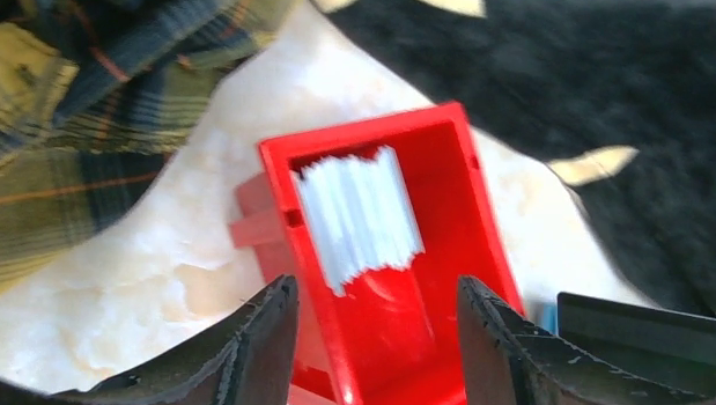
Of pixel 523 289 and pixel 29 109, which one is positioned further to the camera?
pixel 523 289

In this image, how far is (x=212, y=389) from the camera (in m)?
0.071

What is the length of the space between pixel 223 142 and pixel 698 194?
34.0 cm

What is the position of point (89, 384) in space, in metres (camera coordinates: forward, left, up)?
(0.230, 0.124, -0.084)

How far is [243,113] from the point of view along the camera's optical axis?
0.290 meters

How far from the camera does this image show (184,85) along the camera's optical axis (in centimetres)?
23.4

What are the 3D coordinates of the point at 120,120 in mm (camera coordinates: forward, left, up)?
(221, 103, 35)

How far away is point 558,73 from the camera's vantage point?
33.3cm

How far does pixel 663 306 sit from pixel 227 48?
0.429m

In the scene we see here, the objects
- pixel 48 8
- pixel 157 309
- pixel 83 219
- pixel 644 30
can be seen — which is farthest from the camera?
pixel 644 30

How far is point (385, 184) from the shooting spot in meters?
0.238

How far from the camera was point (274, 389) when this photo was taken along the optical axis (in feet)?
0.366

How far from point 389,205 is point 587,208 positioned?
261 mm

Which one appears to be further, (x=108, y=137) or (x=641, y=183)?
(x=641, y=183)

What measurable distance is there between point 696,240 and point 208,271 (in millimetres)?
367

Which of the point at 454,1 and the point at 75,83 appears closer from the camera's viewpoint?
the point at 75,83

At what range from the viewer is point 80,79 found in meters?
0.157

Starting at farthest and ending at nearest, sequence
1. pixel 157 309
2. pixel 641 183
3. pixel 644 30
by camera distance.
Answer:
pixel 641 183 > pixel 644 30 > pixel 157 309

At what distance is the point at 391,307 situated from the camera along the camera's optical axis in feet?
1.042

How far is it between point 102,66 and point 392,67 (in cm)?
21.8

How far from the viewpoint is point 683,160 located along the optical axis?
1.162 ft

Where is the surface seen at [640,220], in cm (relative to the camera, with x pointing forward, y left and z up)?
(40.1, -23.2, -1.5)

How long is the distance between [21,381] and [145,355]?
50 mm
